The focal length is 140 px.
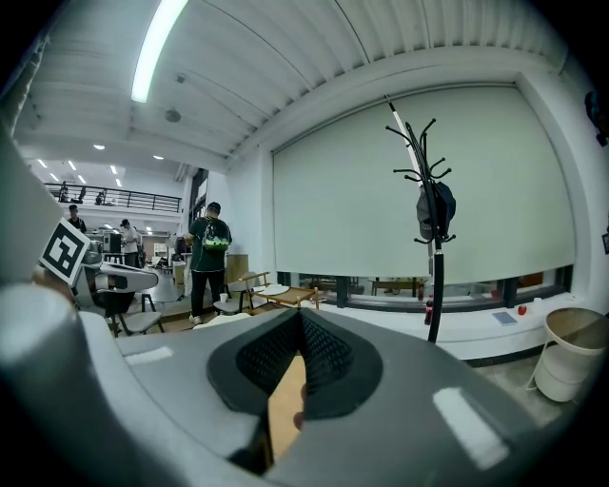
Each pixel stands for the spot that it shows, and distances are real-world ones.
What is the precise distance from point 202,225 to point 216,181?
1.65 meters

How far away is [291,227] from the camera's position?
1702mm

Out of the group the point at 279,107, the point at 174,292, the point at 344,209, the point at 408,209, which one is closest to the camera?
the point at 408,209

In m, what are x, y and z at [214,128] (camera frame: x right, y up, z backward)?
(-1.234, 1.538, -1.580)

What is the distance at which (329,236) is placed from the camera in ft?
4.61

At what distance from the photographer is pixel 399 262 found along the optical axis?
102.3 centimetres

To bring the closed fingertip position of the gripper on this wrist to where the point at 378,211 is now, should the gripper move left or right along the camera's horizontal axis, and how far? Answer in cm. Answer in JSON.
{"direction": "right", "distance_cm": 66.3}

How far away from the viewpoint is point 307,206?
156.2 centimetres

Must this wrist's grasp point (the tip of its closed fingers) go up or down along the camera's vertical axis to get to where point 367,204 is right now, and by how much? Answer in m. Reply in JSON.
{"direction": "up", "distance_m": 0.331}

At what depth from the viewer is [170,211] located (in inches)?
173.61

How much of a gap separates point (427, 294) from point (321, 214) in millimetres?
1264

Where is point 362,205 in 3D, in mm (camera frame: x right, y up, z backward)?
(544, 274, -1212)

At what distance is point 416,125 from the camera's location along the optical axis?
867 mm

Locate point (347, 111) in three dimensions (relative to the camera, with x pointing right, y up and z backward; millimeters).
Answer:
(512, 1370, -1242)

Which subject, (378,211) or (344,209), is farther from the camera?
(344,209)

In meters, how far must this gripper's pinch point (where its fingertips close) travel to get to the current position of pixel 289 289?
1.21

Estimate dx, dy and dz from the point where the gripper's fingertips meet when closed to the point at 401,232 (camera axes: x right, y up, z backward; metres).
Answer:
(0.810, 0.085, -0.913)

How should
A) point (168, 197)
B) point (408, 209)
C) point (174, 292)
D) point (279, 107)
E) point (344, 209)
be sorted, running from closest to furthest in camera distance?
point (408, 209)
point (344, 209)
point (279, 107)
point (174, 292)
point (168, 197)

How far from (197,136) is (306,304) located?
9.129 ft

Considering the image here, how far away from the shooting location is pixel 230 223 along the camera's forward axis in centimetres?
222.8

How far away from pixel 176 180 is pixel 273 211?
19.218ft

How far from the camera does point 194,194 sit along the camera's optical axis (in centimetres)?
455.0

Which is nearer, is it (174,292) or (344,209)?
(344,209)

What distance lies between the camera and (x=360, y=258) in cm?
122.1

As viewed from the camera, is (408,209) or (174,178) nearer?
(408,209)

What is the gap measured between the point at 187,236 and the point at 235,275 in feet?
2.91

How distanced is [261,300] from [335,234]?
46.16 inches
